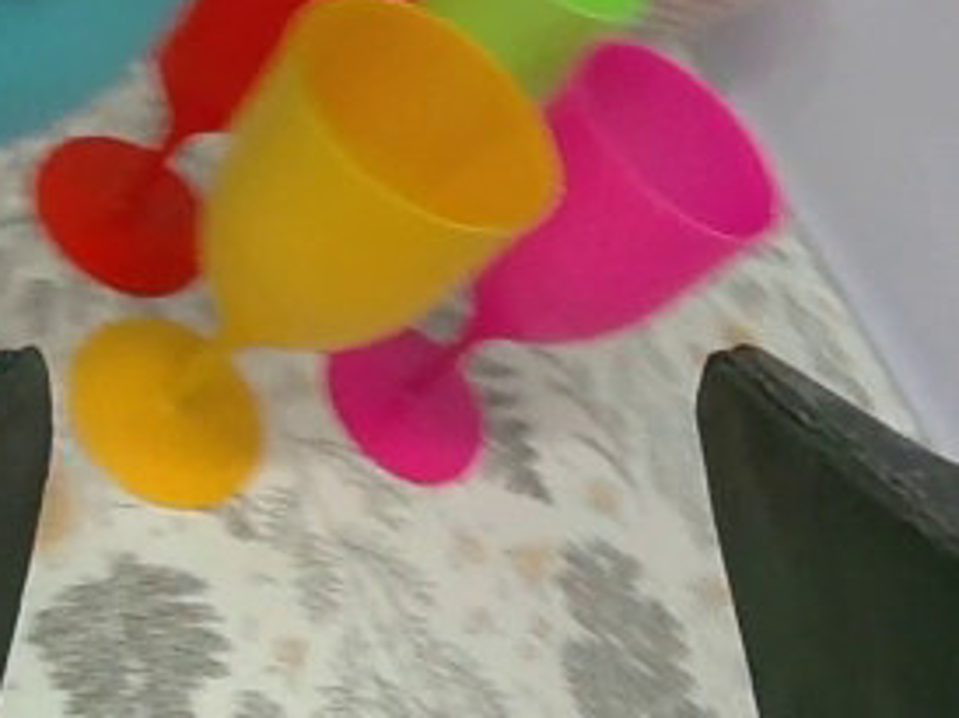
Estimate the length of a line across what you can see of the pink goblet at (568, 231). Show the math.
Real size ≈ 18.3 cm
Opposite edges: (338, 415), (727, 105)
Size in the image = √((727 − 338)² + (415 − 105)²) = 497 px
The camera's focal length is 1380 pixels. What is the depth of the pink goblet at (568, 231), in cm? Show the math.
Depth = focal length × real size ÷ size in the image = 1380 × 18.3 ÷ 497 = 50.8 cm
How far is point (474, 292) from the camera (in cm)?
48.2
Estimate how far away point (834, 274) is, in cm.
81.2
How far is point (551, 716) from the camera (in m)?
0.481
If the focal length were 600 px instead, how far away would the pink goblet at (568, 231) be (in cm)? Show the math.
Depth = focal length × real size ÷ size in the image = 600 × 18.3 ÷ 497 = 22.1 cm
